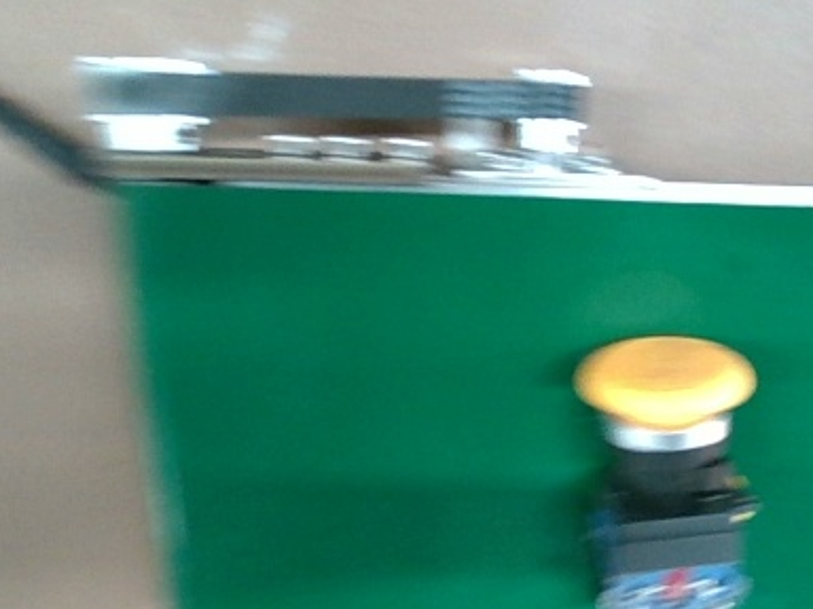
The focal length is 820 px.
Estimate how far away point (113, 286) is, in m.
0.273
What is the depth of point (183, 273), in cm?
20.5
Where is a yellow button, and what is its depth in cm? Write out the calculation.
Pixel: (670, 377)
Endpoints: (574, 383), (756, 383)
Apparent size = 756 − 574 = 182 px
Actual size ≈ 4.8 cm
Depth = focal length × actual size ÷ apparent size = 820 × 4.8 ÷ 182 = 21.6 cm
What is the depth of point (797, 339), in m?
0.217
